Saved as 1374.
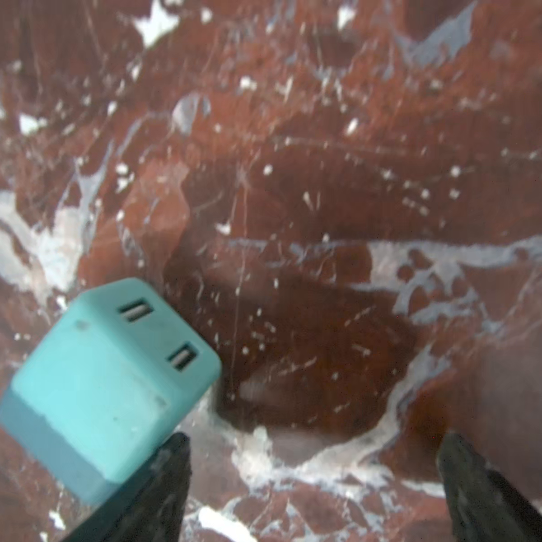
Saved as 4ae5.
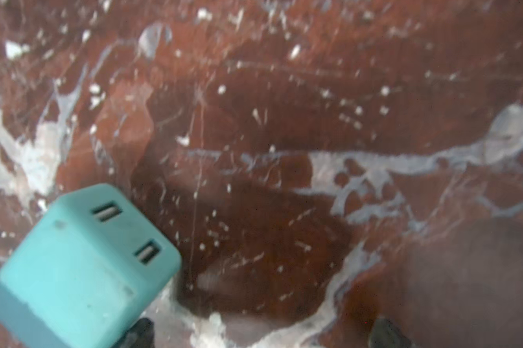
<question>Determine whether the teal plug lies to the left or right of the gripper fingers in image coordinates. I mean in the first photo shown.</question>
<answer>left</answer>
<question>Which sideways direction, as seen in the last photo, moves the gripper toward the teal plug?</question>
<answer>left</answer>
